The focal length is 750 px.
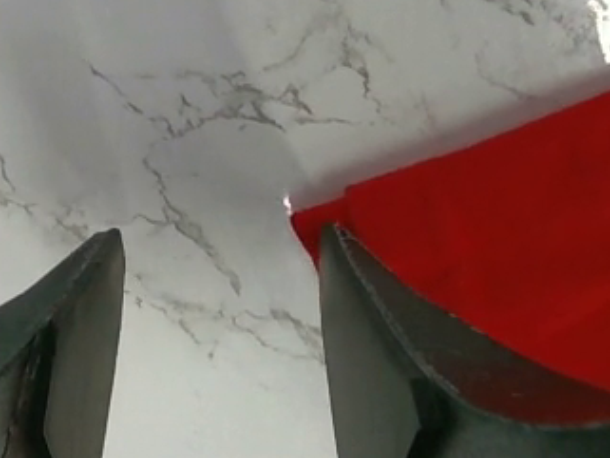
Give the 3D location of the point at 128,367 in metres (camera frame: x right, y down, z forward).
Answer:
(-0.042, 0.033, 0.179)

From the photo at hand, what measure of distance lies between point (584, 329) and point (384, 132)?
0.066 m

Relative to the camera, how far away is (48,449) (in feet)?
0.286

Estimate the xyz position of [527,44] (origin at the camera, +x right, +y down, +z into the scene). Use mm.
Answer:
(42, -35, 142)

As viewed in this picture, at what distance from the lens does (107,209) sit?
0.156 metres

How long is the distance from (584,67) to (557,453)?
0.371 feet

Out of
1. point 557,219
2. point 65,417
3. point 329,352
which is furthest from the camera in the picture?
point 557,219

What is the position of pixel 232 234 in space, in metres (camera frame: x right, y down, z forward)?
(-0.016, 0.001, 0.161)

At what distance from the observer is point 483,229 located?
16.0cm

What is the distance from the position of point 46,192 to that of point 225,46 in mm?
50

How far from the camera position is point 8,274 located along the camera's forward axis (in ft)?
0.537

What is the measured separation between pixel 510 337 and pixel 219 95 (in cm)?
8.4

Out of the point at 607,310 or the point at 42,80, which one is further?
the point at 607,310

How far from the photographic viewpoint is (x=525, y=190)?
0.156 m

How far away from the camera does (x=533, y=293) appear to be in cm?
16.8

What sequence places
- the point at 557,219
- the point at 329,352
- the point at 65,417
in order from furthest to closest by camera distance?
the point at 557,219, the point at 329,352, the point at 65,417

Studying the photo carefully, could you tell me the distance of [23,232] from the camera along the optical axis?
158 mm

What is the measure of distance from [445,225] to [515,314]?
0.028 m

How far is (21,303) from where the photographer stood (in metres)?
0.102

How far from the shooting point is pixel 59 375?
0.300 ft

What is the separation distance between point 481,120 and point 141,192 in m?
0.070

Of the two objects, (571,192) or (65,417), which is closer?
(65,417)
